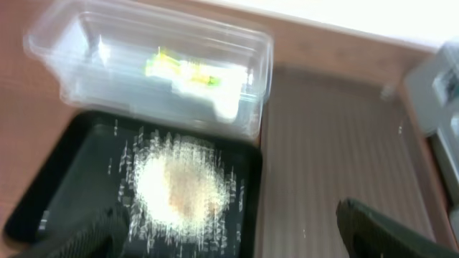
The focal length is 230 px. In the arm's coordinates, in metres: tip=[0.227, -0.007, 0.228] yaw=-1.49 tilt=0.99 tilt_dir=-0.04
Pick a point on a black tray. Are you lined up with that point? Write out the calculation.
Black tray: pixel (74, 188)
Going straight down, the gripper lands at: (196, 246)
Offset right in the picture ≈ -0.164 m
Offset up in the picture ≈ 0.064 m
Picture right, in the arm's axes = (cos(yaw), sin(yaw)) = (cos(-1.49), sin(-1.49)) = (0.081, -0.997)
Picture up, in the arm's axes = (-sin(yaw), cos(yaw)) = (0.997, 0.081)
Move = offset right × picture right + offset up × picture up = -0.164 × (0.081, -0.997) + 0.064 × (0.997, 0.081) = (0.051, 0.169) m
New position = tip + move = (0.227, -0.007) + (0.051, 0.169) = (0.278, 0.162) m
Distance to move = √(0.051² + 0.169²) = 0.177 m
Lined up (within 0.02 m)? 0.177 ≥ 0.02, so no
